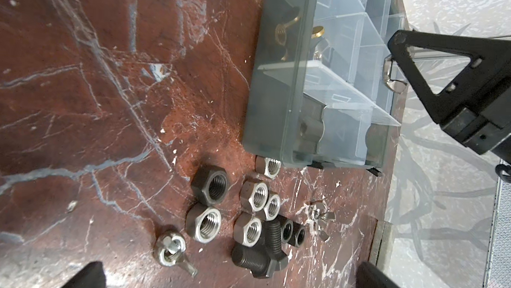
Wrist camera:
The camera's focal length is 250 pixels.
Input: Are the gripper's fingertips right or left of the dark hex nut located at (210, 181) from this viewpoint?
Output: right
Input: From the camera's viewpoint, is the gripper to the left of the shiny silver hex nut located at (254, 189)?
Output: yes
Input: Would the fingertips end up beyond the shiny silver hex nut located at (254, 189) if the gripper moved forward exactly 5 centimeters?
Output: no
